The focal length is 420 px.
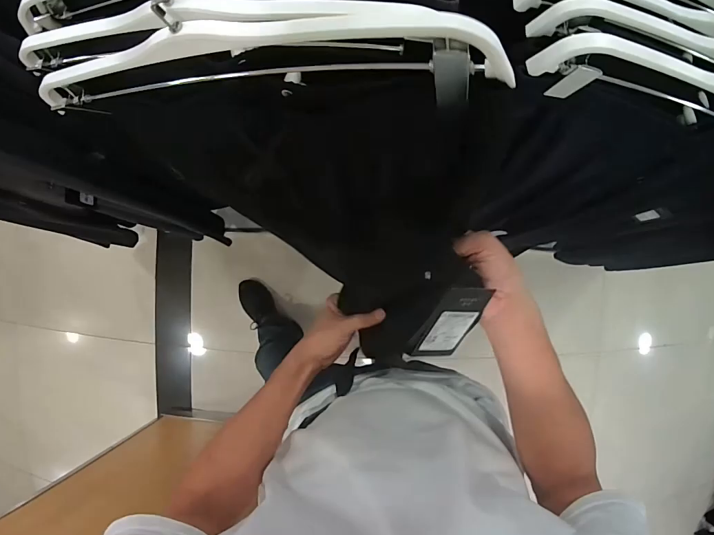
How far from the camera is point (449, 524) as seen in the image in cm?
24.6

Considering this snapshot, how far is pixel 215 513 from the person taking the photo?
39.0 centimetres

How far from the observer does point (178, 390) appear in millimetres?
1398

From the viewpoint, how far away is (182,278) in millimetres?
1411

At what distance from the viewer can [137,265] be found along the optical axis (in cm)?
139.5

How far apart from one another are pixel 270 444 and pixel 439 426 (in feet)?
0.682

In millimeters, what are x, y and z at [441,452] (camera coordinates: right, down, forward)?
(81, 168, 357)

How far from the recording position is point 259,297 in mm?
1388

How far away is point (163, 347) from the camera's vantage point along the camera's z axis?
4.608 ft

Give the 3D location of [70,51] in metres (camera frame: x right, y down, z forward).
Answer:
(-0.236, -0.185, 0.261)

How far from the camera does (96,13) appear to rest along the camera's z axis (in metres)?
0.259

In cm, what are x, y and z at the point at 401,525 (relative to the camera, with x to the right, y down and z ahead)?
(3.6, 17.8, 25.2)

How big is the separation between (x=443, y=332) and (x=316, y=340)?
183 mm

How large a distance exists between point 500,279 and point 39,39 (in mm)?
458

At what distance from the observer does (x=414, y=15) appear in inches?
7.58

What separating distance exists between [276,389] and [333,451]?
5.36 inches
